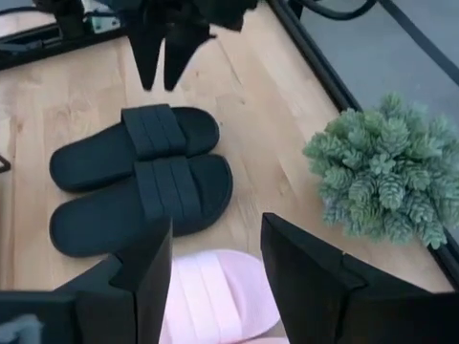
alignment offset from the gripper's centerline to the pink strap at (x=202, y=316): 0.2 in to the right, 7.0 in down
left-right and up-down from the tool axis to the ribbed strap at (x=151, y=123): 2.3 in to the left, 1.1 in down
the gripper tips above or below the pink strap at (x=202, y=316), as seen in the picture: above
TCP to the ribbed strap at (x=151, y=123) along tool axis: 12.3 in
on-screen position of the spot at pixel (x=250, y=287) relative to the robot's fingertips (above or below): below
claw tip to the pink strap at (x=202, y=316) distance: 8.7 in
